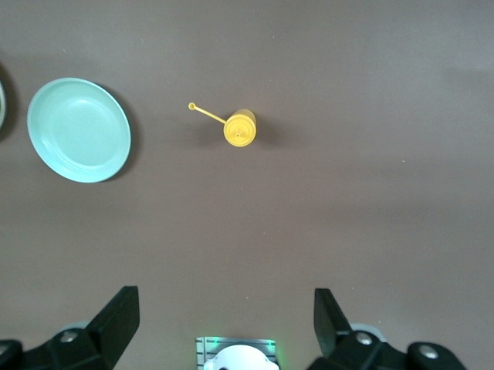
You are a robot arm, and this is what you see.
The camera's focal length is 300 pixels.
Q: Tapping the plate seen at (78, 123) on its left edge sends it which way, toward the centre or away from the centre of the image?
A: toward the centre
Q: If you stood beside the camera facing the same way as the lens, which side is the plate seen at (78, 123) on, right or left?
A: left
